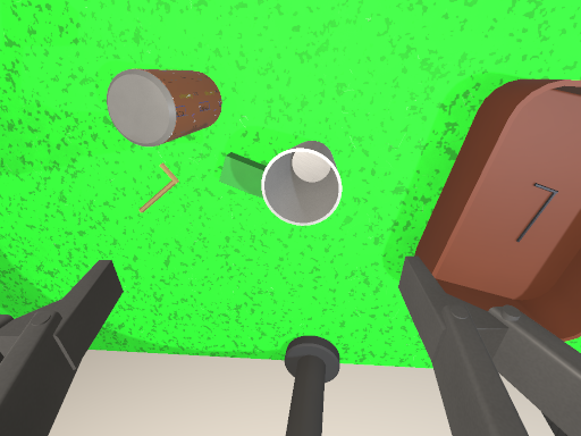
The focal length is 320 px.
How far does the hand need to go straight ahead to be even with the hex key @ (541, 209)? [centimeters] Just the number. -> 22.2
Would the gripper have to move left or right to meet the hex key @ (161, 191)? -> left
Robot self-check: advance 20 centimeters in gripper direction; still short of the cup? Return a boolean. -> True
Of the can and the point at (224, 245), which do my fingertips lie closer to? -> can
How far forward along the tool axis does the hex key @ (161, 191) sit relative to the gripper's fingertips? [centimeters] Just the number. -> 30.7
